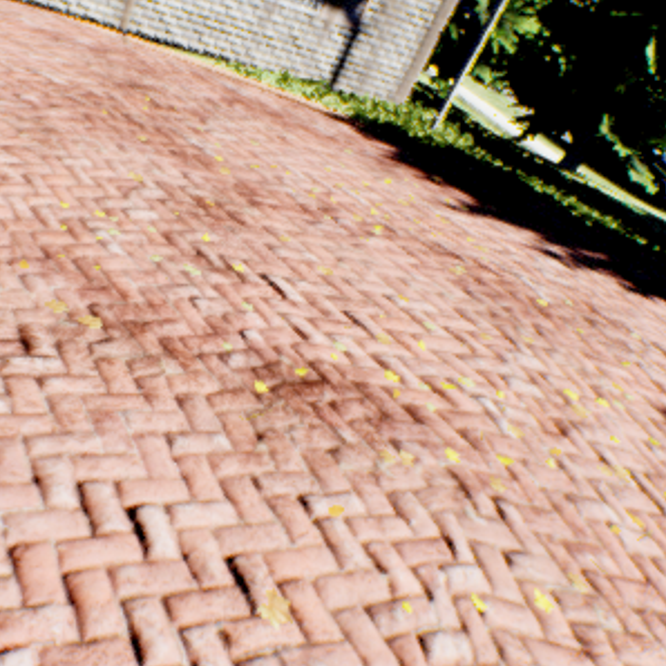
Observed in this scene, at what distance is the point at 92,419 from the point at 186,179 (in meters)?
3.24

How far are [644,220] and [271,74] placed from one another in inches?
308

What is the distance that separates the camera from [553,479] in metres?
4.56

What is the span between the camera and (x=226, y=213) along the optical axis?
5.78 meters

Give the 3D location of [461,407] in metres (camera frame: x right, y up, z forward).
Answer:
(0.74, -0.44, 4.74)

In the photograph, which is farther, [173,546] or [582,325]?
[582,325]

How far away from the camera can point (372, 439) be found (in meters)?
4.09

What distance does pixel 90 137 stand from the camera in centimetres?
602

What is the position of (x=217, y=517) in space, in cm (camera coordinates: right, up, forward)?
(-52, -80, 317)

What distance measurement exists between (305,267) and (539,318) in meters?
2.17

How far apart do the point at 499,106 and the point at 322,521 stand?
77.3ft

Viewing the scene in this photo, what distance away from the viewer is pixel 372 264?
6044mm

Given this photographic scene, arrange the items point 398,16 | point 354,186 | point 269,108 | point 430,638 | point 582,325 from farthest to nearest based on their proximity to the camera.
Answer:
point 398,16 > point 269,108 > point 354,186 > point 582,325 > point 430,638

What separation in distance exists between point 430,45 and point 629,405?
24.4ft

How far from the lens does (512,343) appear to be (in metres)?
5.85

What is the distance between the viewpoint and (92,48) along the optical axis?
820 cm

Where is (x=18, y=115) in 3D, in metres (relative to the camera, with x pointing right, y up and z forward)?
(-2.79, 1.94, 5.82)

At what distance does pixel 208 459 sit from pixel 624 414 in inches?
137

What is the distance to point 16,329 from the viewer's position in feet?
11.8

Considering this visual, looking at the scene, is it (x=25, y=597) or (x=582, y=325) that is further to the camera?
(x=582, y=325)

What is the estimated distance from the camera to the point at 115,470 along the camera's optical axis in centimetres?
312

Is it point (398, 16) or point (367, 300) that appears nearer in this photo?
point (367, 300)

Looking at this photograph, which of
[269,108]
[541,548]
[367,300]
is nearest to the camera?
[541,548]
